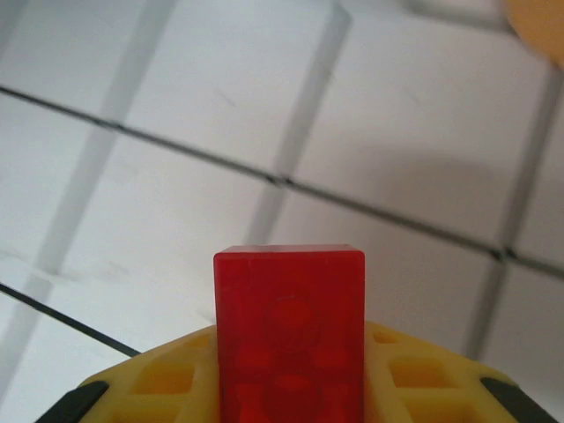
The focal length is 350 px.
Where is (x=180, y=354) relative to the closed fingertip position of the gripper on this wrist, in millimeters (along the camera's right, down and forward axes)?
(-24, -5, -20)

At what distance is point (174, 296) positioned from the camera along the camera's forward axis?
164 mm

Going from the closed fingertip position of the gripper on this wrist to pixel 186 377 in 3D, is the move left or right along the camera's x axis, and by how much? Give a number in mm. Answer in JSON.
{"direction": "left", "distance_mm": 21}

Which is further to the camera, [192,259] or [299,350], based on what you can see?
[192,259]

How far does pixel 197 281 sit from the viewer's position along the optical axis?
0.537 ft

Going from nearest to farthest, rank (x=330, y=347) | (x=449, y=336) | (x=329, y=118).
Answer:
1. (x=330, y=347)
2. (x=449, y=336)
3. (x=329, y=118)

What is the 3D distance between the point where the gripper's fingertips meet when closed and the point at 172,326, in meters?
0.089

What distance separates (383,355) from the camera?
0.232 feet

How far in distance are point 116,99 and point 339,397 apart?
186 millimetres

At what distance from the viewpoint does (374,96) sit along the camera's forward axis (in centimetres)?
16.2

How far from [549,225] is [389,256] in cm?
6.5

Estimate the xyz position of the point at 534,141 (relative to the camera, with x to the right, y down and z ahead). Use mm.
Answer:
(107, -31, 146)

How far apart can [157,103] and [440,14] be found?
146 millimetres

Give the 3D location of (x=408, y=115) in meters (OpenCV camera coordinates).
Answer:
(0.058, -0.045, 0.158)

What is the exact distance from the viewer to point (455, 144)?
5.99 inches

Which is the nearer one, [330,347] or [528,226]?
[330,347]

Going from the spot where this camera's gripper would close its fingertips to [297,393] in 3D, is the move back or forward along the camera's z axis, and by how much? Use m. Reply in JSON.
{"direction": "back", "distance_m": 0.027}

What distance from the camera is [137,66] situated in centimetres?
18.9

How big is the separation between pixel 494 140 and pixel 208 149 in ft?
0.430

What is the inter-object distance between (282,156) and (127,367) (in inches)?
4.63

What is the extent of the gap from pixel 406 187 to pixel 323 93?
0.059 metres

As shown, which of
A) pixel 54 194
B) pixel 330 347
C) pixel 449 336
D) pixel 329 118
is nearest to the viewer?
pixel 330 347

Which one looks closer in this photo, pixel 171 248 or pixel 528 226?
pixel 528 226

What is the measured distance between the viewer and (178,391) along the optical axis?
0.225 ft

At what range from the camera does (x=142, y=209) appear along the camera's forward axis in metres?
0.175

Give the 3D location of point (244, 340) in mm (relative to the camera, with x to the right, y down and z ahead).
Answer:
(-7, 24, 66)

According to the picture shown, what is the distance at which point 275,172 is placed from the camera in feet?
0.542
